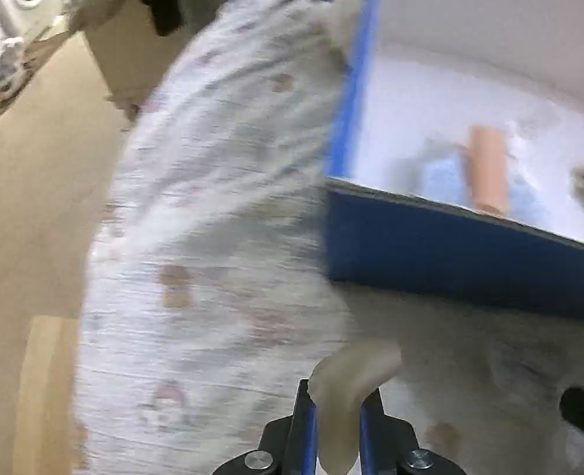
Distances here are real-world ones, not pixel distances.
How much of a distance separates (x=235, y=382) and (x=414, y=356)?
0.099 metres

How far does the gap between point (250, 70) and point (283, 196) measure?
0.494 ft

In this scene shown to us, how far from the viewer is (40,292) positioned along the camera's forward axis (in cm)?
80.0

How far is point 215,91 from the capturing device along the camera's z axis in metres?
0.288

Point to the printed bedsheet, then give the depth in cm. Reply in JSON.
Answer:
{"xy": [201, 258], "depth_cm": 21.6}

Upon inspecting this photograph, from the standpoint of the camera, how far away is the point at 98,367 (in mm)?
181

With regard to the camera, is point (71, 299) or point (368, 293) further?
point (71, 299)

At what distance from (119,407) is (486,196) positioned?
0.224m

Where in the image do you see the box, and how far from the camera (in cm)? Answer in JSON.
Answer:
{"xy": [458, 254], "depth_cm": 12.1}

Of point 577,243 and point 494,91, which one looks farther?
point 494,91

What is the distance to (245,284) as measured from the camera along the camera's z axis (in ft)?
0.679

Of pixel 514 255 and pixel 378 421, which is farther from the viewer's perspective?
pixel 514 255

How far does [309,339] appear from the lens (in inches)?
7.42

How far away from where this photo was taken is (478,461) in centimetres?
14.6

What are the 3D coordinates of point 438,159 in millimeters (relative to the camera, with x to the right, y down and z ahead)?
(75, -43, 175)

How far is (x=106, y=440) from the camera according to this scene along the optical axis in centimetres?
15.8

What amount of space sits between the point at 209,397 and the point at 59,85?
1763 mm

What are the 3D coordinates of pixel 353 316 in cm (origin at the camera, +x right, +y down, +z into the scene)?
(3.4, 4.3, 19.3)

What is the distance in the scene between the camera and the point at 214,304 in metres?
0.203
